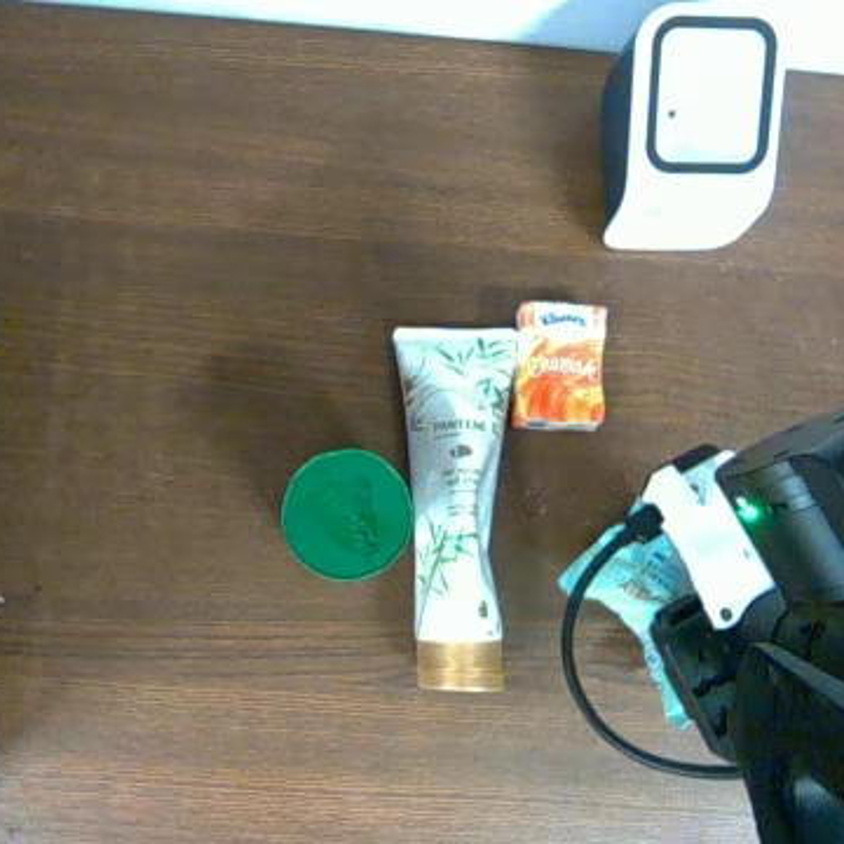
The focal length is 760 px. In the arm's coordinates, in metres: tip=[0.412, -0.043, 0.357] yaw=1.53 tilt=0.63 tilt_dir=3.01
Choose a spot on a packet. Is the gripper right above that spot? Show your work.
Packet: at (561, 329)
Going straight down, the gripper lands at: (322, 585)
Offset right in the image ≈ 0.141 m
Offset up in the image ≈ 0.153 m
Image right, in the arm's axes = (cos(yaw), sin(yaw)) = (cos(1.53), sin(1.53)) = (0.041, 0.999)
Image up, in the arm's axes = (-sin(yaw), cos(yaw)) = (-0.999, 0.041)
Move = offset right × image right + offset up × image up = 0.141 × (0.041, 0.999) + 0.153 × (-0.999, 0.041) = (-0.147, 0.147) m
New position = tip + move = (0.412, -0.043) + (-0.147, 0.147) = (0.265, 0.104) m
Length of the move = √((-0.147)² + 0.147²) = 0.208 m
Lined up (within 0.02 m)? 0.208 ≥ 0.02, so no
